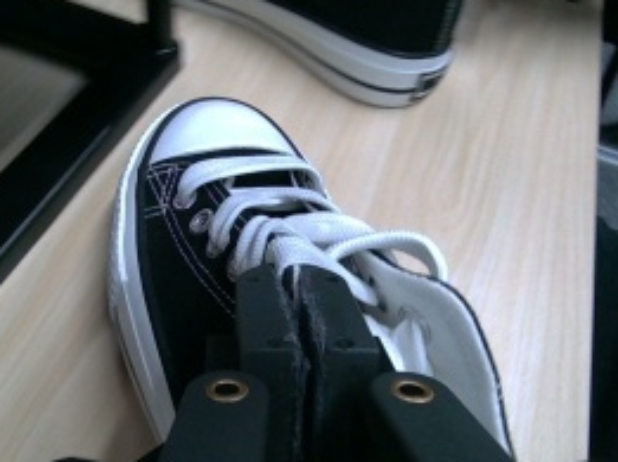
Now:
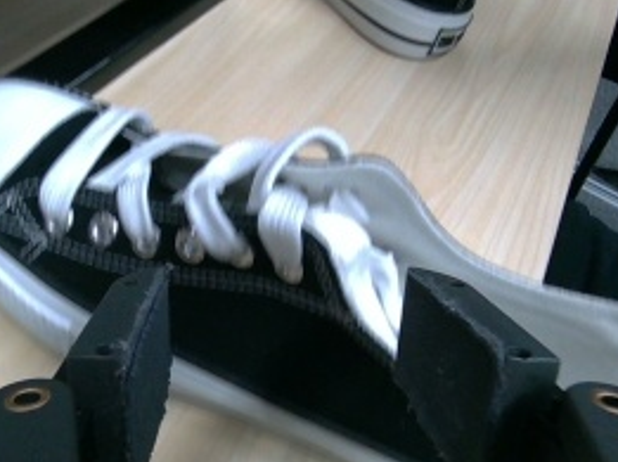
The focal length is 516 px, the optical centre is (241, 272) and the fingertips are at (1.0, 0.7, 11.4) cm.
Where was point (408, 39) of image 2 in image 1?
[387, 89]
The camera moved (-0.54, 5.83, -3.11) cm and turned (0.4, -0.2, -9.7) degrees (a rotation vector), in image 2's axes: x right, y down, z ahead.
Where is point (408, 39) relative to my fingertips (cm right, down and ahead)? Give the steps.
Match in image 1: (387, 89)
Lens distortion: small
Corrected for the turn = (387, 89) rotated by (-0.4, 0.2, 9.7) degrees = (417, 120)
Disparity in y = 120 − 39 = 81 px
Pixels from centre = 120 − 272 = -152 px
Depth = (focal length × move down − pixels from centre × move ahead) ÷ disparity = (516 × 5.83 − (-152) × (-3.11)) ÷ 81 = (3008.28 − 472.72) ÷ 81 = 2535.56 ÷ 81 = 31.3 cm
Right of the camera ≈ 10.2 cm
Down from the camera ≈ -14.4 cm
Offset = (right, down, depth) − fingertips = (10.2, -14.4, 31.3) − (1.0, 0.7, 11.4) = (9.2, -15.1, 19.9) cm
Between the fingers? no
